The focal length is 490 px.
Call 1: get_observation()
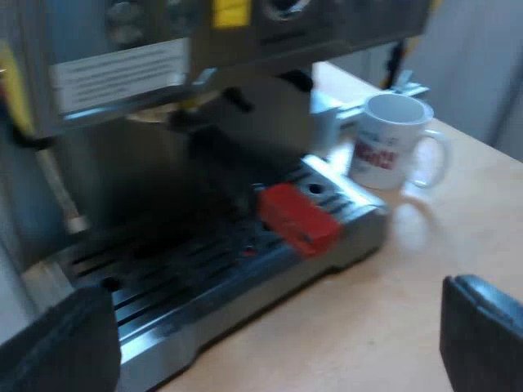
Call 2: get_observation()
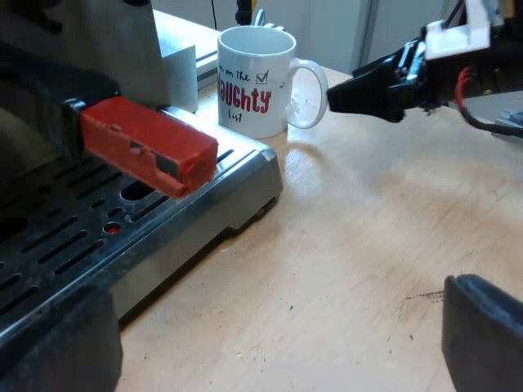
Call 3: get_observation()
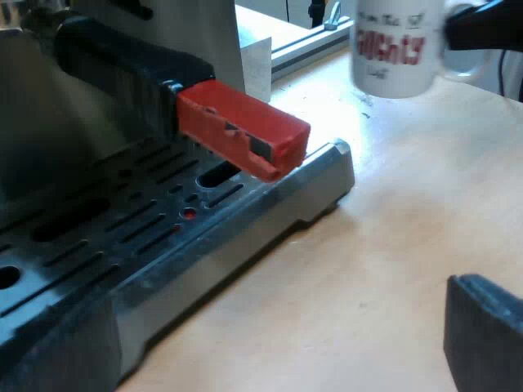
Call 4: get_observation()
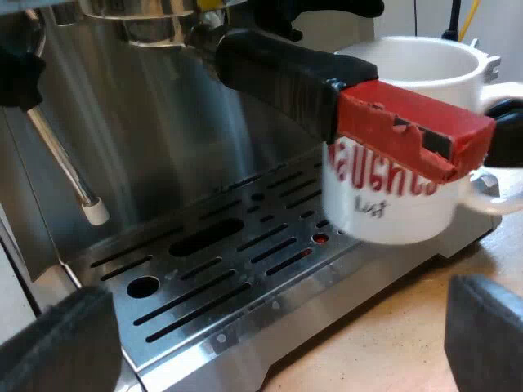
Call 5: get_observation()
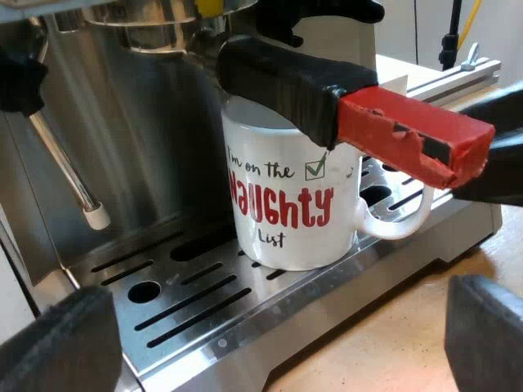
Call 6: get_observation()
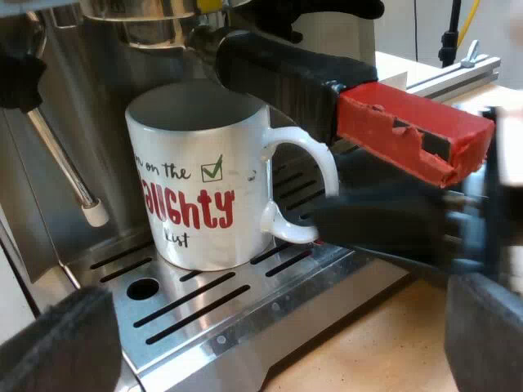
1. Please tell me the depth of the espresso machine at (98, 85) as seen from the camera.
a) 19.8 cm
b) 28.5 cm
b
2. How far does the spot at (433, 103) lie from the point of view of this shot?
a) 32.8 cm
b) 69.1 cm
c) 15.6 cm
c
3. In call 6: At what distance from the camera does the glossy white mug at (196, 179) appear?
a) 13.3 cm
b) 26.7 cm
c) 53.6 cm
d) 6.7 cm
b
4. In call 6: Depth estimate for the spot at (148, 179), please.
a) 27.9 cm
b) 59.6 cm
a
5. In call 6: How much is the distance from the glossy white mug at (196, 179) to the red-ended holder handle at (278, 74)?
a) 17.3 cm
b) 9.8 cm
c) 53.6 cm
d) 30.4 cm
b
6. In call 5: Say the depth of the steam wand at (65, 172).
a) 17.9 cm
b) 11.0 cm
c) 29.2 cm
c
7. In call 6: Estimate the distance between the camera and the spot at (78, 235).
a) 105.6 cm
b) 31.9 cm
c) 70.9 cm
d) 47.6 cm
b
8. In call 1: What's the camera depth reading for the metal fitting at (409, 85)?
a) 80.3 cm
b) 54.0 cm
a
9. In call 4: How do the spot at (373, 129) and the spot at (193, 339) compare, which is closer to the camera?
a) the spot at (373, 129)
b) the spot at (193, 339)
a
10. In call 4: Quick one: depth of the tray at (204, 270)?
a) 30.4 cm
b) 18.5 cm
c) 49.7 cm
a
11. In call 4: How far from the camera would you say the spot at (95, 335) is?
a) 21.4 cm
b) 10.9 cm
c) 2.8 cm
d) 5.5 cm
b
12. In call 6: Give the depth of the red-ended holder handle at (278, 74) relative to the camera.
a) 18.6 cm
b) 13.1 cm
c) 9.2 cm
a
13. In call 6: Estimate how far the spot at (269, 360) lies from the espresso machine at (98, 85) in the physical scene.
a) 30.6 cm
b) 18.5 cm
b
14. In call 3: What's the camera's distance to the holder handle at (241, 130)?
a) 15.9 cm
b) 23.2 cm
a
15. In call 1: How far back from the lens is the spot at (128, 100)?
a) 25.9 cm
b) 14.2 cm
a
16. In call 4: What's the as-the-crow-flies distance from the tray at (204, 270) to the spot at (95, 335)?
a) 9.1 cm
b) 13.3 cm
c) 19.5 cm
c
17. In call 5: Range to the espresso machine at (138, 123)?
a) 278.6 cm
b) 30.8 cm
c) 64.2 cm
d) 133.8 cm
b
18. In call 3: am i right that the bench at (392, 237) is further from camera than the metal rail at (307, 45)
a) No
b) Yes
a
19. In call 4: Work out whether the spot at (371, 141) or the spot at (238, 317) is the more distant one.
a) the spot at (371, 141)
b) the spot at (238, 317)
b
